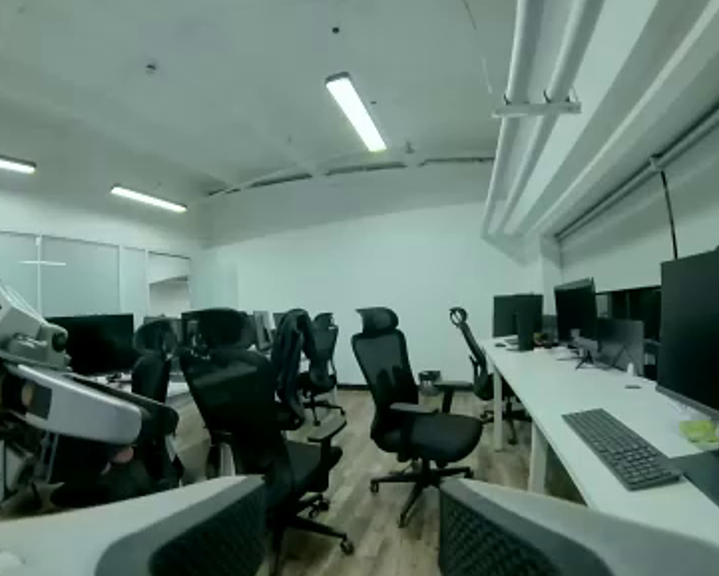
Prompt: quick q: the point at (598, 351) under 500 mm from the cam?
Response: no

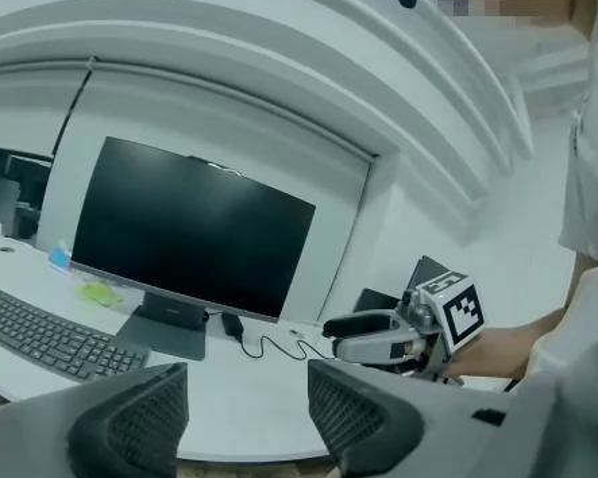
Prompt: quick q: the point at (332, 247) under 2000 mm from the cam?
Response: yes

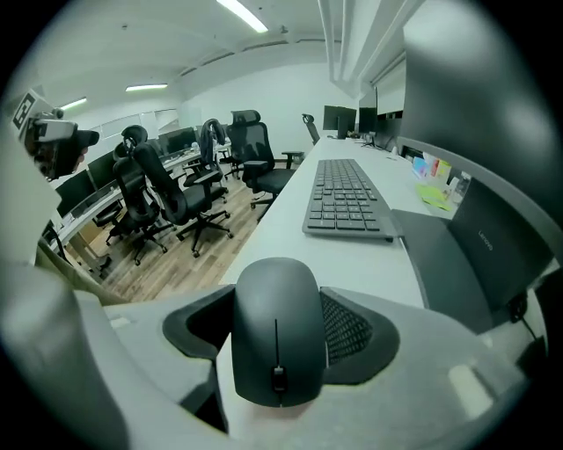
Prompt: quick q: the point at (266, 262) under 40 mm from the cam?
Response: no

